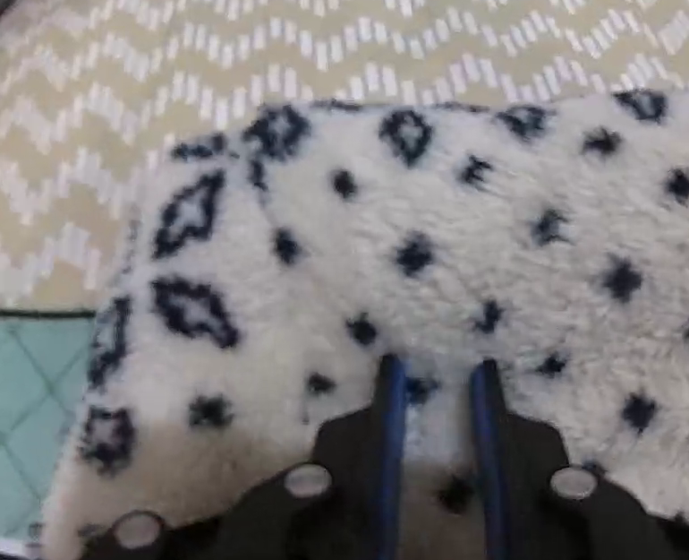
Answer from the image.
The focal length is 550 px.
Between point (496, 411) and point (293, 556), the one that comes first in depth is point (293, 556).
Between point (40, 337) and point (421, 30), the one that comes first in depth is point (40, 337).
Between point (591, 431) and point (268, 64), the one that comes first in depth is point (591, 431).
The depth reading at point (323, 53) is 22.6 centimeters.
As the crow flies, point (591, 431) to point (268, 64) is 19.1 centimeters.
